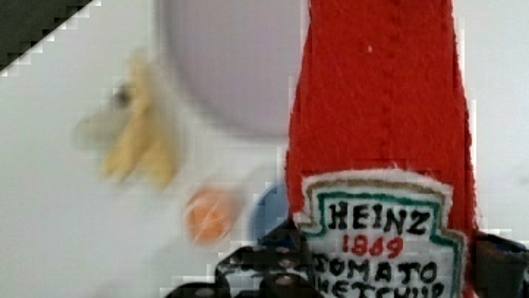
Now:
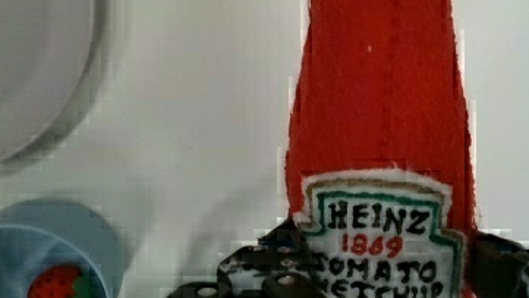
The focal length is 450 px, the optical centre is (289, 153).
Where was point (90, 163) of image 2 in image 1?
out of view
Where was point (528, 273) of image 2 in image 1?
on the gripper
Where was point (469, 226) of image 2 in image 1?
on the gripper
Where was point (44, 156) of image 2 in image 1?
out of view
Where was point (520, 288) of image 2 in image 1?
on the gripper
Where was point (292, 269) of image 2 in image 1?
on the gripper
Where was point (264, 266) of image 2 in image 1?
on the gripper
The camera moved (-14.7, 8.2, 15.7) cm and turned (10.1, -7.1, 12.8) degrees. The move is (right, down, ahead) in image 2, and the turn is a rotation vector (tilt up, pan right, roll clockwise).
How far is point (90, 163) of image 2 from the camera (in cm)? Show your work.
In image 1: out of view, so can't triangulate
Depth ≈ 31.7 cm
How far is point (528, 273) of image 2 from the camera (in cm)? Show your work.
In image 1: it moves with the camera, so can't triangulate
Depth ≈ 11.8 cm
